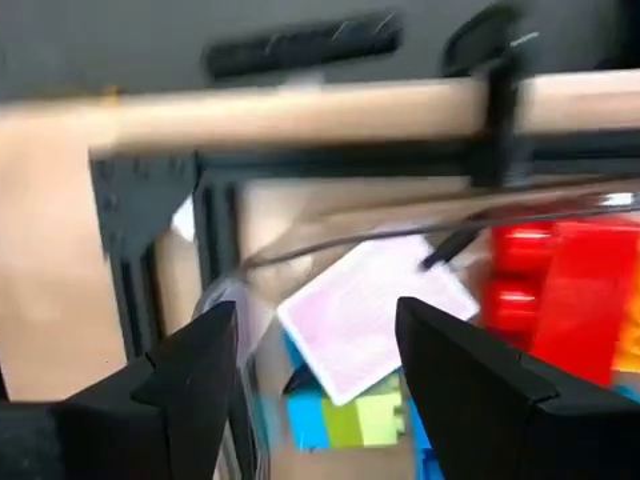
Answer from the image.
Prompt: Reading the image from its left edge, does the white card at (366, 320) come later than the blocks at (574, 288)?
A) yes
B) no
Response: B) no

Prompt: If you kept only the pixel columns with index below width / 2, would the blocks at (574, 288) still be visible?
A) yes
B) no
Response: B) no

